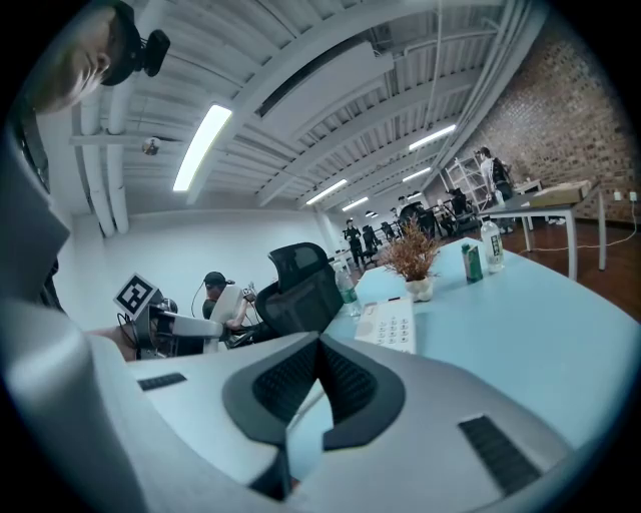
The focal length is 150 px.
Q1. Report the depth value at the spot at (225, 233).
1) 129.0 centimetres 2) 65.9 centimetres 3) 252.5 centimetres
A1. 3

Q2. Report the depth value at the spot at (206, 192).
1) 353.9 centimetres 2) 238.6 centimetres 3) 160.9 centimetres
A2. 2

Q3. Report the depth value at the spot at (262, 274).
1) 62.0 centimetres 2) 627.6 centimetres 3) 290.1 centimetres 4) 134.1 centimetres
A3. 3

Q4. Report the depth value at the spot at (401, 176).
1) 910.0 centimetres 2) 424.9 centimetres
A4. 2

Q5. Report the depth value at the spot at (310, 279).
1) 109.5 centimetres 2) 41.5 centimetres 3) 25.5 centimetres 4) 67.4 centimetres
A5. 4

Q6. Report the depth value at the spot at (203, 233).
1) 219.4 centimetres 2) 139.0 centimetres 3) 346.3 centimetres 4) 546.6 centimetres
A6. 1

